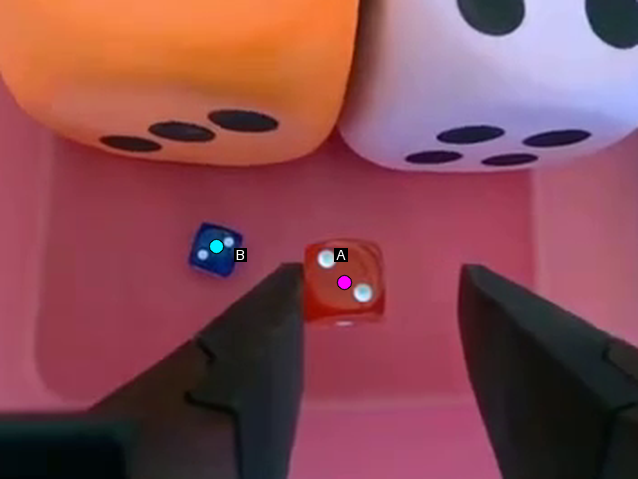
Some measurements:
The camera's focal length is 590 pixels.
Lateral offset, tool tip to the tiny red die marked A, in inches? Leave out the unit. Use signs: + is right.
-0.3
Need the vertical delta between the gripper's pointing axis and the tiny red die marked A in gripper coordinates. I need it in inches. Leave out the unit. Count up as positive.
+0.2
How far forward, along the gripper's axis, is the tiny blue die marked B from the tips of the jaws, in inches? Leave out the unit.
2.6
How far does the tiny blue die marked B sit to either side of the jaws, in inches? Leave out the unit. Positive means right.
-1.8
